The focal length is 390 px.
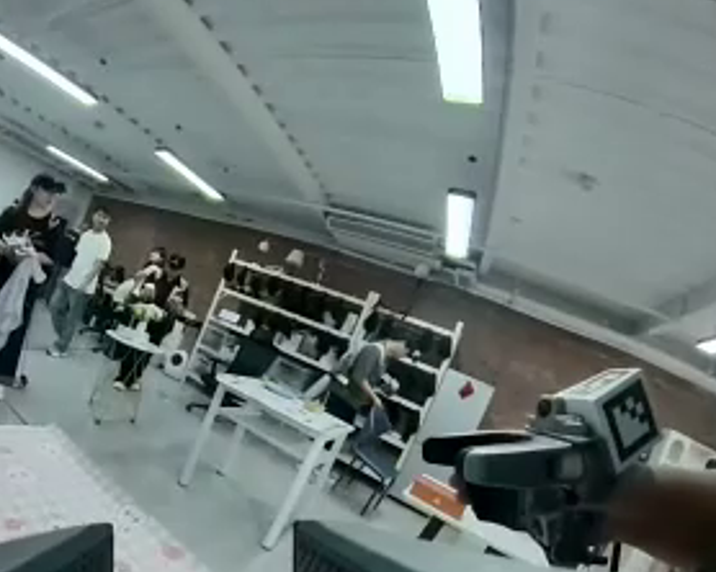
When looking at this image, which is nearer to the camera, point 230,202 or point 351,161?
point 351,161

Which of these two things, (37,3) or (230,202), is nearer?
(37,3)

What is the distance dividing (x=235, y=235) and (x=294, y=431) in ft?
10.76

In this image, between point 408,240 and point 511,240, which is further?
point 408,240

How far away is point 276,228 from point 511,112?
11.383 ft

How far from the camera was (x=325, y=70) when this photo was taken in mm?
2539

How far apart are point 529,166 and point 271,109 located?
1.99m

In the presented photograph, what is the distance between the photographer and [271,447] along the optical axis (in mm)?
3692

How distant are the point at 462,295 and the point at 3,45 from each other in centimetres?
488.7

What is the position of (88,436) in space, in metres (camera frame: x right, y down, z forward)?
(-1.683, 0.986, 1.973)

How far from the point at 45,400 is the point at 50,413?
0.781 ft

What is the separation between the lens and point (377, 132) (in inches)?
122.15

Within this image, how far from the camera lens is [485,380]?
14.122 ft

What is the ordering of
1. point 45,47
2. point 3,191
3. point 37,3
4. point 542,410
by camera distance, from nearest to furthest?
point 542,410 < point 37,3 < point 45,47 < point 3,191

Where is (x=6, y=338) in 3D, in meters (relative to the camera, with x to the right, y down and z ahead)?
(-2.163, 0.292, 1.753)

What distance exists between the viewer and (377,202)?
4.32 m

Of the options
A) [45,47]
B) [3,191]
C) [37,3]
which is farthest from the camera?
[3,191]

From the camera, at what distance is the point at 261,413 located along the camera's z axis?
2.53m

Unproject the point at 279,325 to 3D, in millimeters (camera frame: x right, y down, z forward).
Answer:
(-928, 481, 4690)

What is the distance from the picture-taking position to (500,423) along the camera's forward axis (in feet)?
13.58

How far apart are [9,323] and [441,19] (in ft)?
9.17

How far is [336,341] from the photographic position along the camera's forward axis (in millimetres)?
4527

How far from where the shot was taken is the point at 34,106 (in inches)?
146.36
